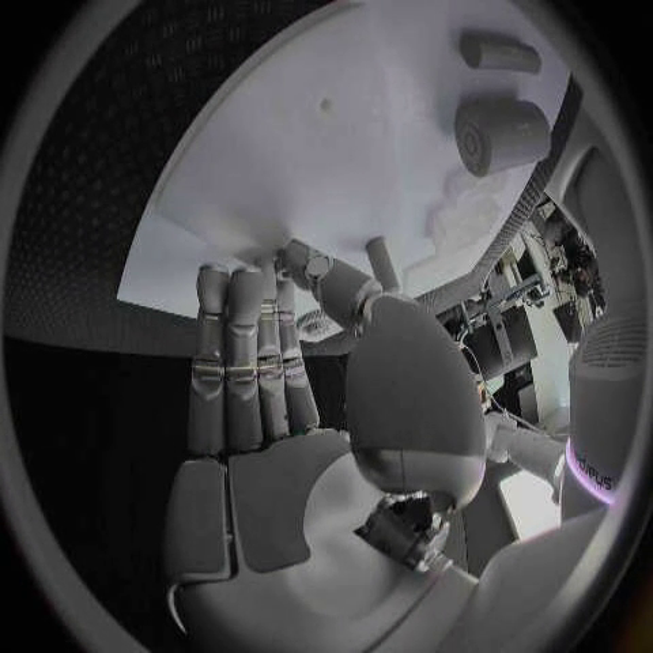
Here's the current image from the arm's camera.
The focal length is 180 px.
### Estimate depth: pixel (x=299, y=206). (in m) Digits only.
0.097

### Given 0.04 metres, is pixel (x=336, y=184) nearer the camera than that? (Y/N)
N

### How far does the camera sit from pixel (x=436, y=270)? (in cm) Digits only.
24.3

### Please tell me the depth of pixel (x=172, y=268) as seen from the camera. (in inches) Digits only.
4.1

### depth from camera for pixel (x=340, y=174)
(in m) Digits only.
0.087

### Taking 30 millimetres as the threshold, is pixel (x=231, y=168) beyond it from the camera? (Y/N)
Y

